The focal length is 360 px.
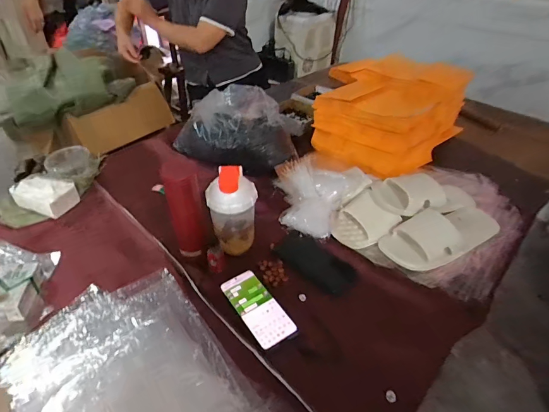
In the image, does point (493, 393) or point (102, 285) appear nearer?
point (102, 285)

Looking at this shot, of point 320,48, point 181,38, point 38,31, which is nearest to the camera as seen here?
point 181,38

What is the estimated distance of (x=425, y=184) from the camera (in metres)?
0.91

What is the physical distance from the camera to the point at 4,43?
193.4 cm

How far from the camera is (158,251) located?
30.58 inches

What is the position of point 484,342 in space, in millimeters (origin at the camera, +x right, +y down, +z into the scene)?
(820, 536, 1490)

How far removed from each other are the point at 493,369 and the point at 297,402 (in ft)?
3.73

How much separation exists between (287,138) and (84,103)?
92.4 cm

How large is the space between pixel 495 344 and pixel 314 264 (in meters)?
1.14

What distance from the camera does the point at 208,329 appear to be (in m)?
0.64

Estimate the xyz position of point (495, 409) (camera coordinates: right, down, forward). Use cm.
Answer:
(71.7, 66.2, 124.1)

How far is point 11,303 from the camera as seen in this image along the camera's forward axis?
24.76 inches

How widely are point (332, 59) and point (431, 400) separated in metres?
2.24

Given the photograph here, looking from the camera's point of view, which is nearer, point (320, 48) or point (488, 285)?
point (488, 285)

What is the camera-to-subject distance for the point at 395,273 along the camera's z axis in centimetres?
74.6

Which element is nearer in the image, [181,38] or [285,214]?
[285,214]

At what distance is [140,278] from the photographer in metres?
0.73

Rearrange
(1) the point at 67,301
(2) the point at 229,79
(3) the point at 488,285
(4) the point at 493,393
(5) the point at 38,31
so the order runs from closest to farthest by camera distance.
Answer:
(1) the point at 67,301 → (3) the point at 488,285 → (4) the point at 493,393 → (2) the point at 229,79 → (5) the point at 38,31

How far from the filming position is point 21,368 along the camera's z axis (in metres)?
0.56

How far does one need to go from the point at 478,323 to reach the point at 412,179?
1.187 feet

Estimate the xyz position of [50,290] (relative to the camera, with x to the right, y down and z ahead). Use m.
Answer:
(-0.452, 0.172, 0.703)

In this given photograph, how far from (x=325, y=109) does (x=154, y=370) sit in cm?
82.9

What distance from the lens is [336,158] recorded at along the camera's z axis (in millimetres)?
1151
